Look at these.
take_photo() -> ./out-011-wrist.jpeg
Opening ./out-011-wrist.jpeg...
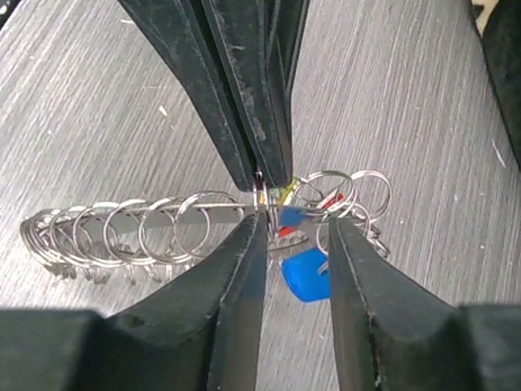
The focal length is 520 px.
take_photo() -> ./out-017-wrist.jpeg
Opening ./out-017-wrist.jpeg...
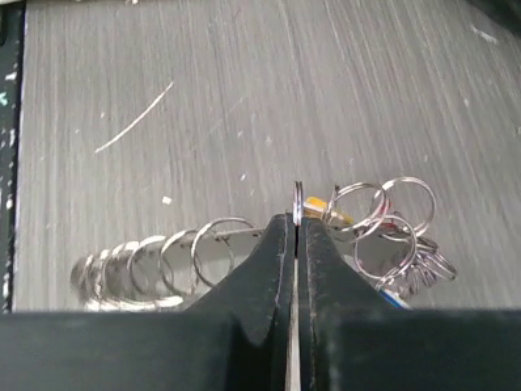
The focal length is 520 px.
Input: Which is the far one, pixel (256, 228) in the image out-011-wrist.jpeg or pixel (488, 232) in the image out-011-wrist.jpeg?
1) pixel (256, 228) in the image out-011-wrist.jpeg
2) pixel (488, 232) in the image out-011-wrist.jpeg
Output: 2) pixel (488, 232) in the image out-011-wrist.jpeg
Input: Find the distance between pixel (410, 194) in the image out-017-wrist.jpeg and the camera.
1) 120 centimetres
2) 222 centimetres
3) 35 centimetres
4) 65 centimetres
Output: 3) 35 centimetres
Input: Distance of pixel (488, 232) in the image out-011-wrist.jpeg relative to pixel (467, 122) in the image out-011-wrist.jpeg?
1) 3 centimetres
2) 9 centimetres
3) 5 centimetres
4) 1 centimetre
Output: 2) 9 centimetres
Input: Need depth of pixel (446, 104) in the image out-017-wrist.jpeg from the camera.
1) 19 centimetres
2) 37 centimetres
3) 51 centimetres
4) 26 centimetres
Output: 2) 37 centimetres
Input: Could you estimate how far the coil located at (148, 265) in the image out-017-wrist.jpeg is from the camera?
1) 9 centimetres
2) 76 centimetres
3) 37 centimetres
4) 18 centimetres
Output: 3) 37 centimetres
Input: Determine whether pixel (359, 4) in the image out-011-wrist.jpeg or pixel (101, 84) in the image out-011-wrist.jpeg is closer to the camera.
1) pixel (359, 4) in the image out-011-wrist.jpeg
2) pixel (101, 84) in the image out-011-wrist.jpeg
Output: 2) pixel (101, 84) in the image out-011-wrist.jpeg
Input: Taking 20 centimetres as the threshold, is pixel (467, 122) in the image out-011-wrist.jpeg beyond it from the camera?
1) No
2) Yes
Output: 2) Yes
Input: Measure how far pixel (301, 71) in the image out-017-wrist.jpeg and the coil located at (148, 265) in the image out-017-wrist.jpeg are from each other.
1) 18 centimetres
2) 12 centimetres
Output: 1) 18 centimetres
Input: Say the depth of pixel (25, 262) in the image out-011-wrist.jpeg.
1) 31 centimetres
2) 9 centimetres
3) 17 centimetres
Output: 1) 31 centimetres
